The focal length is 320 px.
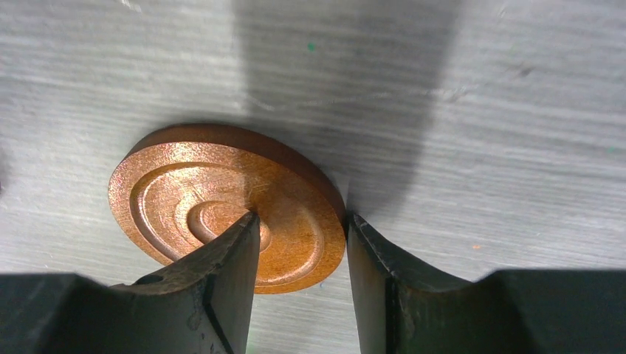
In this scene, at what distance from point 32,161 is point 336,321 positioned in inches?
7.97

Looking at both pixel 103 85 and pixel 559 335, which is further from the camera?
pixel 103 85

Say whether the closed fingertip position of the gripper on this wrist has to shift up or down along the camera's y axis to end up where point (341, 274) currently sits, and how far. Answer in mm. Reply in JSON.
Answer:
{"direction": "down", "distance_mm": 36}

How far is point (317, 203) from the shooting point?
0.130m

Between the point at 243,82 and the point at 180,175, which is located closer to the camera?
the point at 243,82

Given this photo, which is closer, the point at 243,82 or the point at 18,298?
the point at 18,298

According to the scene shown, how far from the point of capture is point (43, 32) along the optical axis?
0.102 meters

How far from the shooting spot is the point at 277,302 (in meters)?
0.219

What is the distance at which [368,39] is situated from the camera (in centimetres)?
9.3

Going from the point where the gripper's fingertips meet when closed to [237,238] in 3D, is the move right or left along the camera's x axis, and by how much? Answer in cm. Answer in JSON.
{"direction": "left", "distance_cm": 2.1}

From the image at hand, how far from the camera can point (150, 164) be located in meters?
0.125

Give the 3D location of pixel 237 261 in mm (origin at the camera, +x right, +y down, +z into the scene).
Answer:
(-22, 25, 97)

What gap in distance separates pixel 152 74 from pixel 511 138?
0.126 metres

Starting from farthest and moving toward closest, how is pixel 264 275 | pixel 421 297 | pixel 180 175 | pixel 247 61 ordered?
pixel 264 275 > pixel 180 175 > pixel 247 61 > pixel 421 297

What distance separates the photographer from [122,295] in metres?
0.042

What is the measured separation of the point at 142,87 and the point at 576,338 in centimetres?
12.8

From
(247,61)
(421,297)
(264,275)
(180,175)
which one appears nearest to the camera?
(421,297)

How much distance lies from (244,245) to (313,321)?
0.154 m

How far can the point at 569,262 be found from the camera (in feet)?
0.502

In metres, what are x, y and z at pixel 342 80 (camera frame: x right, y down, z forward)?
(0.011, -0.032, 0.102)

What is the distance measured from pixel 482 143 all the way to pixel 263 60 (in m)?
0.081

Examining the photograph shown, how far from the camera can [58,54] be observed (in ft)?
0.352

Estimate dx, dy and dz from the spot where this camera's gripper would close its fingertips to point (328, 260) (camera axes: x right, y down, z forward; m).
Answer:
(0.012, 0.020, 0.004)

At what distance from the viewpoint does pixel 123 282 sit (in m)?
0.226

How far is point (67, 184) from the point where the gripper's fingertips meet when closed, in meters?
0.117

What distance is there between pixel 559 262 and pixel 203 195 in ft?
0.563

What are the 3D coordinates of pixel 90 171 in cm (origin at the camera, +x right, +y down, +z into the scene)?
(-10.2, -0.4, 14.7)
